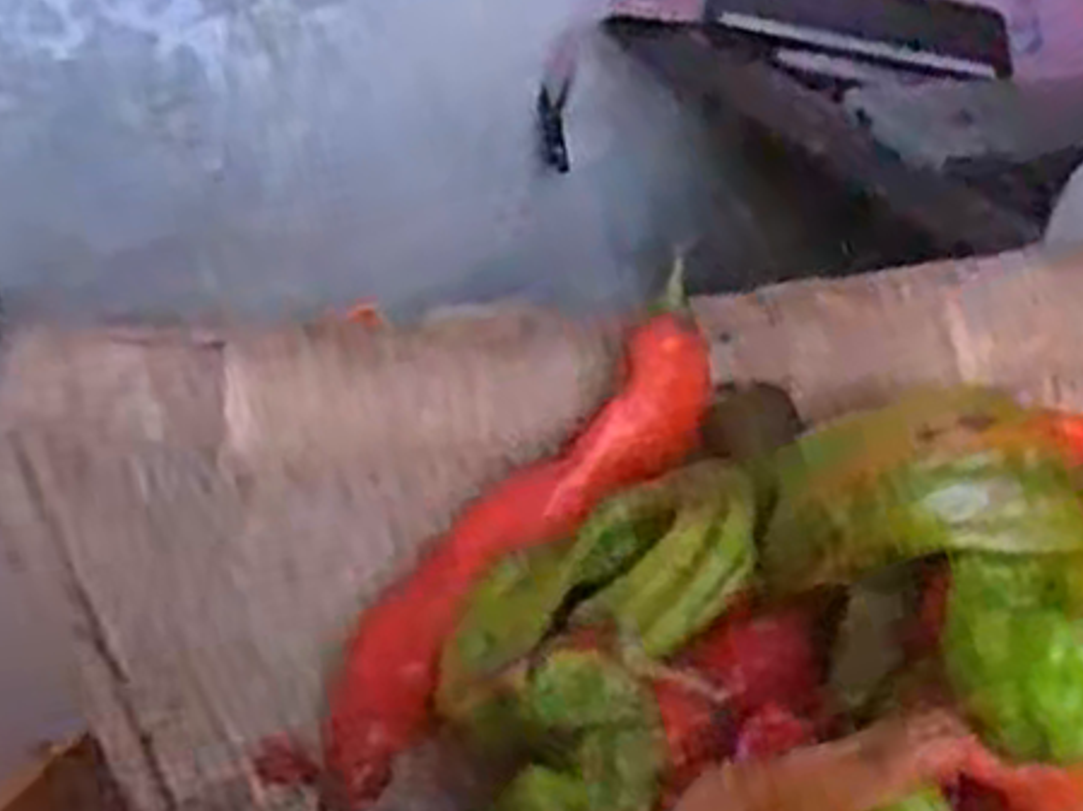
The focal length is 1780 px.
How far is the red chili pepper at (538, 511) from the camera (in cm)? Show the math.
Endpoints: (705, 337), (320, 766)
Real span ≈ 14.8 cm
Apparent span = √((705 - 320)² + (766 - 337)²) = 576 px
Distance = focal length × real span / apparent span = 1780 × 14.8 / 576 = 45.7 cm
